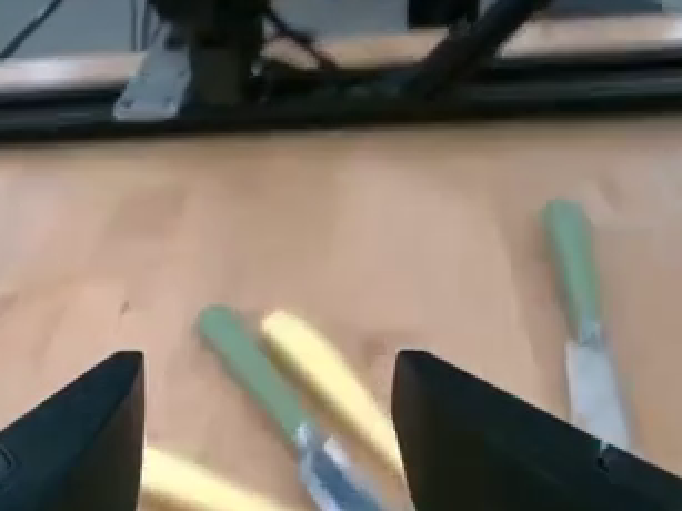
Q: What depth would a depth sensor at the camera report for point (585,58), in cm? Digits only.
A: 55.6
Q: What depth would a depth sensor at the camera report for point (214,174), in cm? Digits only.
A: 48.3
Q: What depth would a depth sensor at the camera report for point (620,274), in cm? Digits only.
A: 38.3
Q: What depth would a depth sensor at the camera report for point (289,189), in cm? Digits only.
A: 46.2
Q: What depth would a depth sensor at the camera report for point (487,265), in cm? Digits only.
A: 39.2
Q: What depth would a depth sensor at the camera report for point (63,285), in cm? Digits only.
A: 39.0
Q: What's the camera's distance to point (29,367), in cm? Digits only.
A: 33.8
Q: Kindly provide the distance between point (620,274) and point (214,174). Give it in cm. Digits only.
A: 25.1
